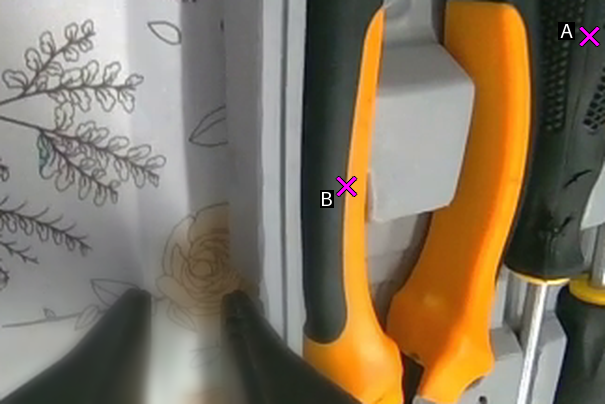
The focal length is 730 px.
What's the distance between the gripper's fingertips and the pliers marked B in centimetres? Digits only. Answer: 4.2
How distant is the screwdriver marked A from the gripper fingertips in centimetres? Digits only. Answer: 9.7
